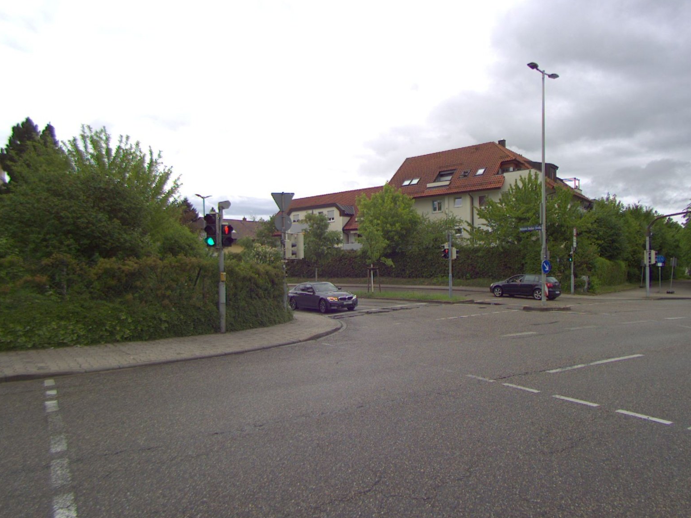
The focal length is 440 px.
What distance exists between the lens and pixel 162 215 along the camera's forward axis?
49.1 feet

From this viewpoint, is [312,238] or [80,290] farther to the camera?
[312,238]

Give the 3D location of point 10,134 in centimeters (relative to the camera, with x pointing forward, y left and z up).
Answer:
(1845, 1424, 510)

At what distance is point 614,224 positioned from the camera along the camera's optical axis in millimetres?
40361

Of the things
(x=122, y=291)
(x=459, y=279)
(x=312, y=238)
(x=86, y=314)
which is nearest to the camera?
(x=86, y=314)

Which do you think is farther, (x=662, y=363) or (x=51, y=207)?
(x=51, y=207)

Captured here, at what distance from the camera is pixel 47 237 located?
362 inches

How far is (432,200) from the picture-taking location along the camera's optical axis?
166 ft

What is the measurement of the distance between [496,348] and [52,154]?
13904 mm

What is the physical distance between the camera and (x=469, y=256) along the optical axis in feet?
119

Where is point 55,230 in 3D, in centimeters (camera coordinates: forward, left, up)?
(949, 635, 60)

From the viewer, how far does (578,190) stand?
54.3 meters

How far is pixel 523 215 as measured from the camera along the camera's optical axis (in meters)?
34.9

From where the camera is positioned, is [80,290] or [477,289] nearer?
[80,290]

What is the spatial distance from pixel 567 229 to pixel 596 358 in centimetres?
3018

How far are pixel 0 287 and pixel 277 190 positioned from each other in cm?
893

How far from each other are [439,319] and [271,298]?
214 inches

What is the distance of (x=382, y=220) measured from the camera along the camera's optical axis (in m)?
41.0

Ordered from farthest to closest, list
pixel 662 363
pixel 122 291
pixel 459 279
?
pixel 459 279 → pixel 122 291 → pixel 662 363

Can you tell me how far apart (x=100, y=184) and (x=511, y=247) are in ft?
97.7

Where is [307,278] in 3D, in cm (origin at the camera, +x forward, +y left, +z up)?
(4806, 416, -208)

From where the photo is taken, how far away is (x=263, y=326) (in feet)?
38.2

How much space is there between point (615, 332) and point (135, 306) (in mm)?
11376
